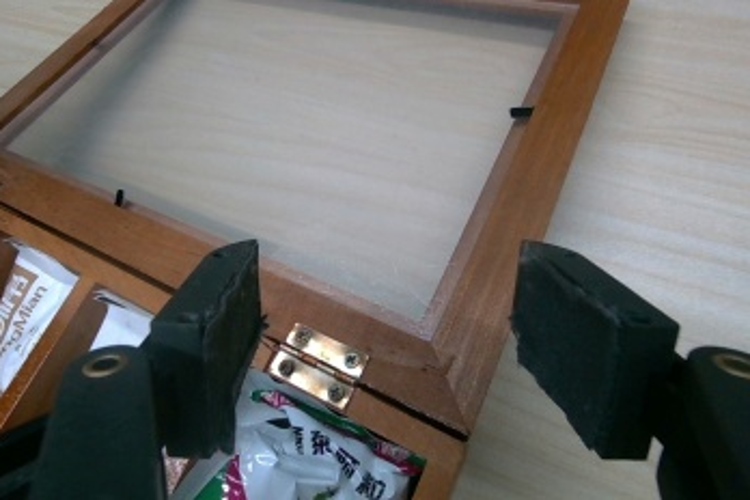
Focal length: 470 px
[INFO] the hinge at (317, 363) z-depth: 13 cm.
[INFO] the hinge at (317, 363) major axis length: 2 cm.
